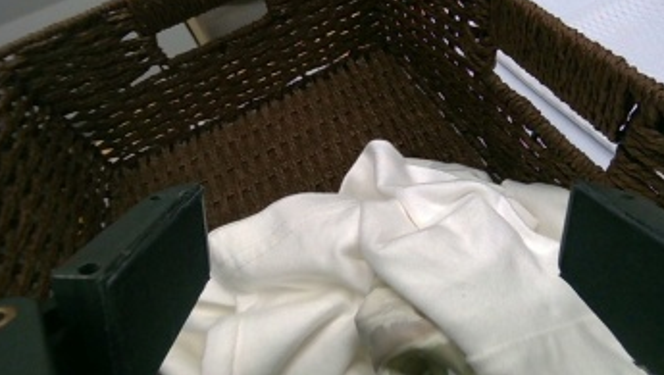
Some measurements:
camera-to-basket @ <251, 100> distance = 33.8 centimeters
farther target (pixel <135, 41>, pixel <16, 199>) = pixel <135, 41>
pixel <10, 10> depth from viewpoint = 105.0 centimeters
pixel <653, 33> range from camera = 29.4 centimeters
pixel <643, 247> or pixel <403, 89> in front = pixel <643, 247>
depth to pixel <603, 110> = 15.1 centimeters
